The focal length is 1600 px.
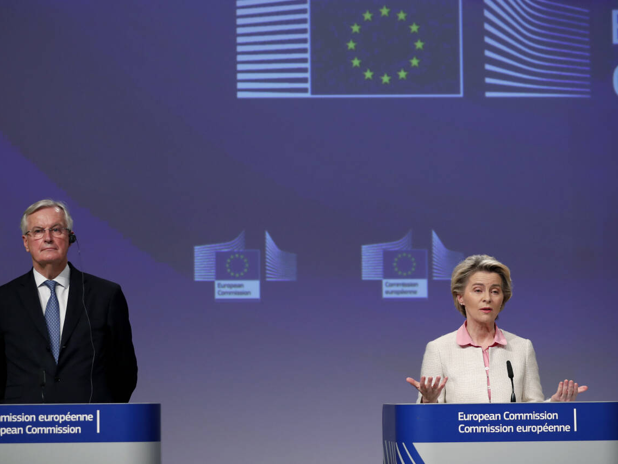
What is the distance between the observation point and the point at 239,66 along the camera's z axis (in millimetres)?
10337

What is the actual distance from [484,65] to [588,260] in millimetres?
1458

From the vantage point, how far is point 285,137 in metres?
10.4

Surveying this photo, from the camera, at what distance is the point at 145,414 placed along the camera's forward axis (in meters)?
5.23

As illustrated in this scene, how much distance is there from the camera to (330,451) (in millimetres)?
10203

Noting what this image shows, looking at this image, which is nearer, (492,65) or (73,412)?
(73,412)

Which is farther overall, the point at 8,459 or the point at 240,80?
the point at 240,80

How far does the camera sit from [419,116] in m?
10.5

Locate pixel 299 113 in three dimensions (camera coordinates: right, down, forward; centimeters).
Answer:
(-6, -77, 1042)

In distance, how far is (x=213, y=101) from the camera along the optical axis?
10.3 meters

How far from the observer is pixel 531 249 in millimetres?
10498

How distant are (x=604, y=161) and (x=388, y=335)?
1870mm

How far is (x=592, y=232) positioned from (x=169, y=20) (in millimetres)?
3096

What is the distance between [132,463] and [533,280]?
5728 millimetres

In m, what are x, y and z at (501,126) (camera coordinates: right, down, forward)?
(1.27, -0.69, 10.54)

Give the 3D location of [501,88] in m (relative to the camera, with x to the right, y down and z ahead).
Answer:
(1.27, -0.95, 10.54)

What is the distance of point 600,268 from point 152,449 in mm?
5828

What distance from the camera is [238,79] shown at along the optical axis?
10352mm

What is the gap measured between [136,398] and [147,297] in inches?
25.4

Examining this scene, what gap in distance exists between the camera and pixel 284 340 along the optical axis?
10289 millimetres
